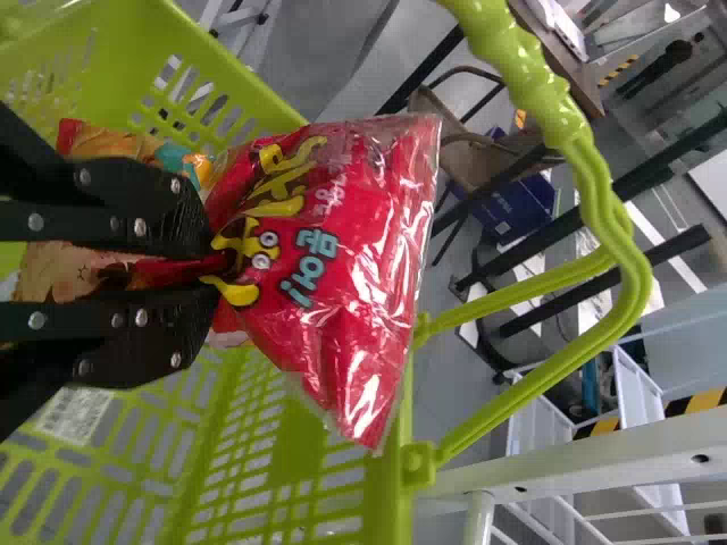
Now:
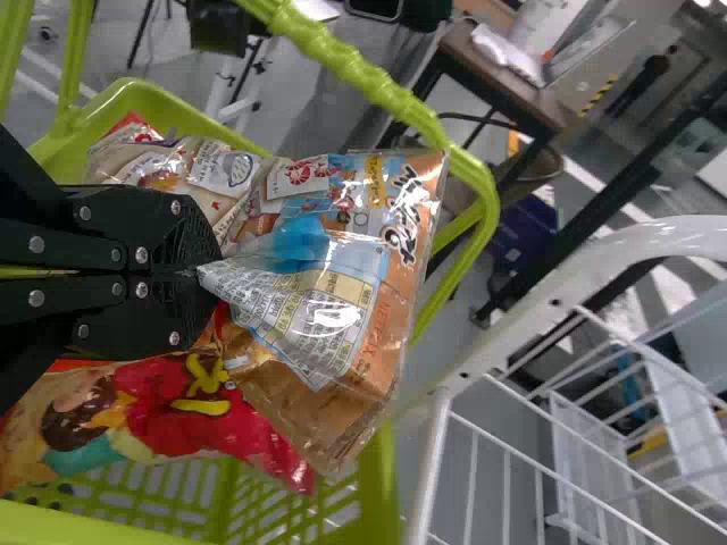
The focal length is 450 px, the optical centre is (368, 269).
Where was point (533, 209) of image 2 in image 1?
[534, 186]
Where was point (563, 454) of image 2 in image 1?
[516, 435]
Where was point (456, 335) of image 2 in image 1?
[433, 303]
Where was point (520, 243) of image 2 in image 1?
[512, 218]
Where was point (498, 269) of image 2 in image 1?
[484, 241]
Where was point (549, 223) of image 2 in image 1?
[545, 201]
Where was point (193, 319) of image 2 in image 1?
on the gripper
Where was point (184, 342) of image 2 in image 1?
on the gripper
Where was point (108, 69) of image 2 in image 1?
out of view
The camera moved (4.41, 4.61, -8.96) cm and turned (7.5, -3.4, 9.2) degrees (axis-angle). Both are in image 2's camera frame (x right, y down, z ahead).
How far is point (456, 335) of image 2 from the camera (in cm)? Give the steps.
Same point in image 1: (433, 303)
Lens distortion: small
Corrected for the turn = (433, 303) rotated by (-7.5, 3.4, -9.2) degrees = (471, 350)
Parallax in x = 471 − 456 = 15 px
Pixels from centre = 471 − 368 = 103 px
Depth = (focal length × move right − pixels from centre × move ahead) / parallax = (450 × 4.41 − 103 × (-8.96)) / 15 = (1984.5 − (-922.88)) / 15 = 2907.38 / 15 = 193.8 cm
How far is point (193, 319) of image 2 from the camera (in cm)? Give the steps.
Same point in image 1: it moves with the camera, so can't triangulate
Estimated depth ≈ 15.1 cm
